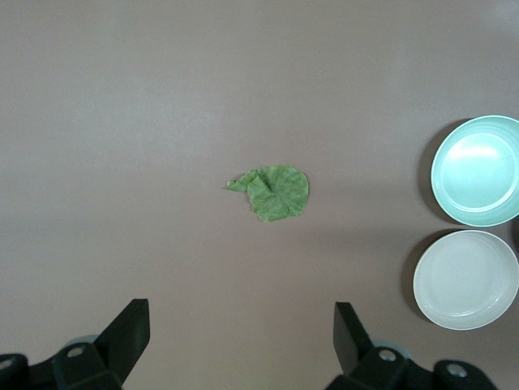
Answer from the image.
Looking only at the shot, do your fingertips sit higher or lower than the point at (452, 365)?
higher
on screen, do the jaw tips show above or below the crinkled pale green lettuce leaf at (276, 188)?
below
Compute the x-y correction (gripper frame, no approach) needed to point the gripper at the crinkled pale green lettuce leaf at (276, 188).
right: 3.7cm, up: 4.3cm
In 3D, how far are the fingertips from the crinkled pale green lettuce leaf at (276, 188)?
43.1cm
